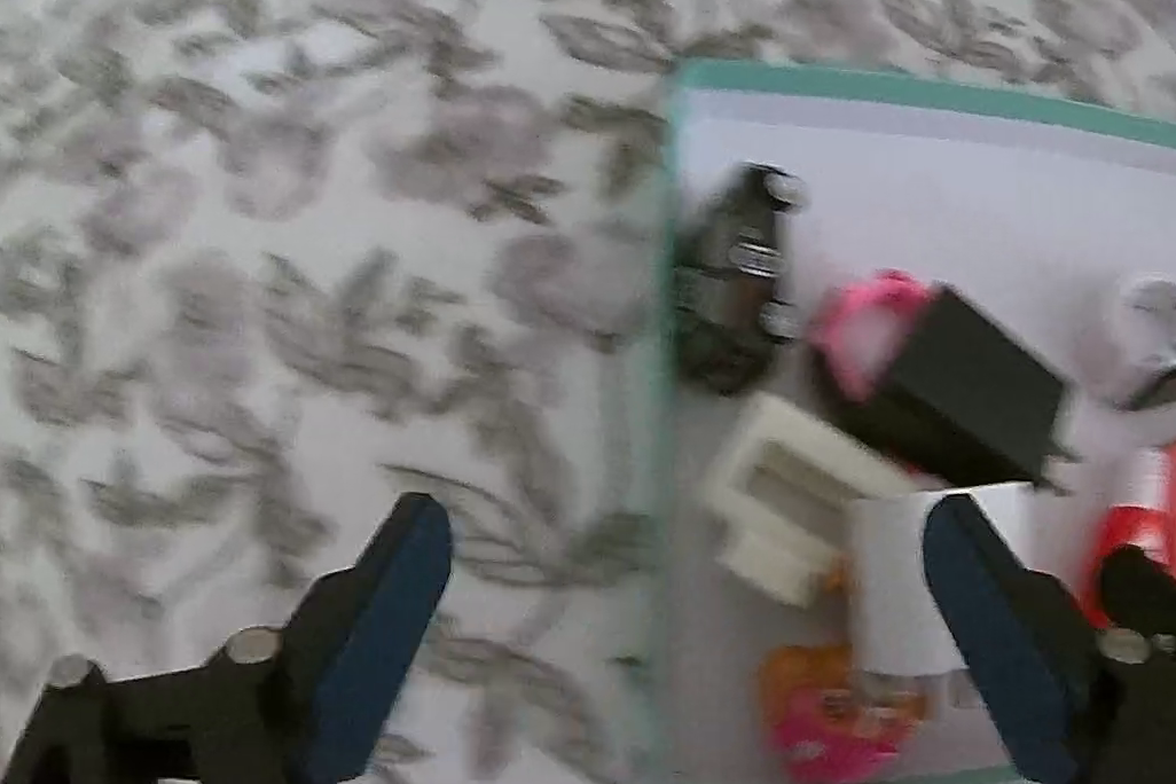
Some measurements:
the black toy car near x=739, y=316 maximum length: 68mm.
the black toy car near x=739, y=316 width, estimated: 32mm.
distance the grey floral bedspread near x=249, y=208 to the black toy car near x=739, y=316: 205mm.
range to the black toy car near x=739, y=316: 192mm.
